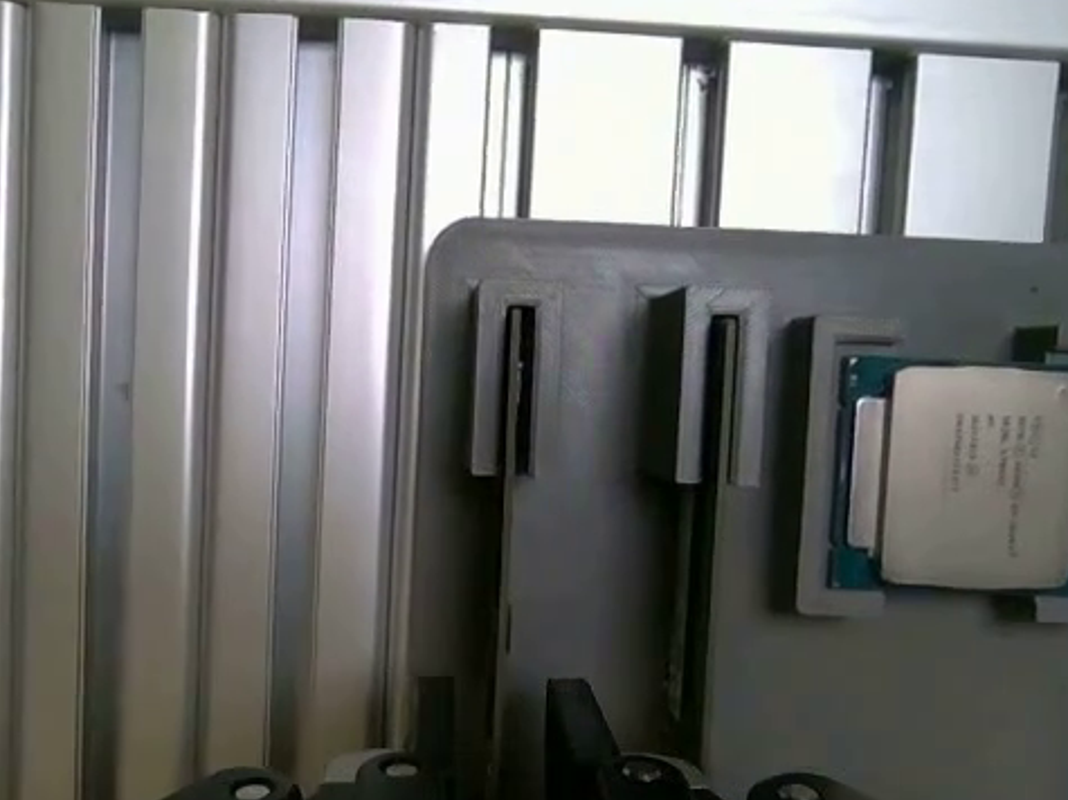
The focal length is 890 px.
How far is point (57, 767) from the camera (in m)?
0.188
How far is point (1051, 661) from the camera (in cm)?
18.2
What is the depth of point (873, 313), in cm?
17.7
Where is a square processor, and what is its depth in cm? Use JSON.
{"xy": [967, 486], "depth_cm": 16.6}
